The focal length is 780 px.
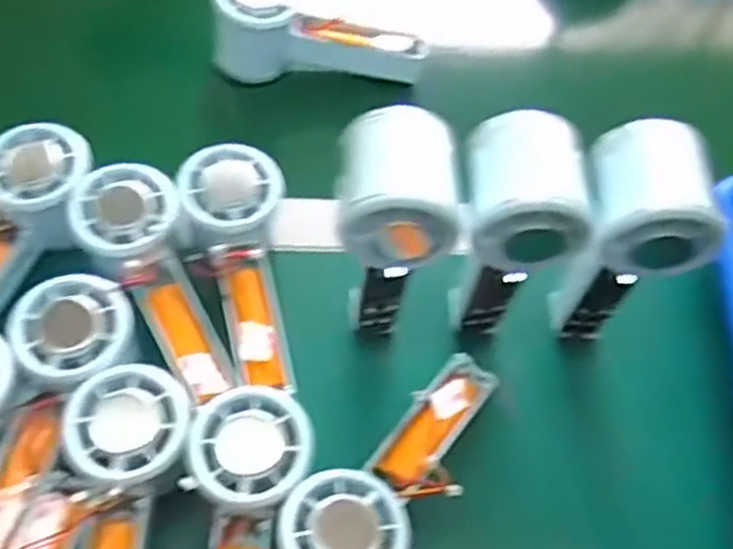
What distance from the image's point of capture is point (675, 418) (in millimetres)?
447

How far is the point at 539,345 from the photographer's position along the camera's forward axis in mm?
471

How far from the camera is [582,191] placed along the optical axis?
1.222 ft

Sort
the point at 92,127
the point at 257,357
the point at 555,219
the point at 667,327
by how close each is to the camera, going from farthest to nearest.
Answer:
the point at 92,127, the point at 667,327, the point at 257,357, the point at 555,219

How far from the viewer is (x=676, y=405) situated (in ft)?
1.48

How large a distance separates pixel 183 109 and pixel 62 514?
0.64m

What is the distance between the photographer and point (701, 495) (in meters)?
0.42

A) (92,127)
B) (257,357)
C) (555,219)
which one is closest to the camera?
(555,219)

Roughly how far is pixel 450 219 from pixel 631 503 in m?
0.20

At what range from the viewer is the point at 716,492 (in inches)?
16.53

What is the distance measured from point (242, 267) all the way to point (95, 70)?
55.3cm

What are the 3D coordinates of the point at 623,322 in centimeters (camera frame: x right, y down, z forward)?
(15.7, 2.9, 48.0)

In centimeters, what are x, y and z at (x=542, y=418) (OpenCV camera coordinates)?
(10.2, 8.4, 45.6)

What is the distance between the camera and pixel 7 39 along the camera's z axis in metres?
0.83

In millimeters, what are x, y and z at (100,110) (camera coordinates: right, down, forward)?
(-305, -188, 894)

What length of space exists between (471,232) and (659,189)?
0.10m

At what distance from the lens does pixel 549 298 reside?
492mm

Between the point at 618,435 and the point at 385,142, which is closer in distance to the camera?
the point at 385,142

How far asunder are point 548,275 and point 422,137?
16.7cm

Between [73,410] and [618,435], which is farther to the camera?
[618,435]

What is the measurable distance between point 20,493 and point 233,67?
329 mm

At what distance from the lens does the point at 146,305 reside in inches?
16.90

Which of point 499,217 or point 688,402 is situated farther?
point 688,402
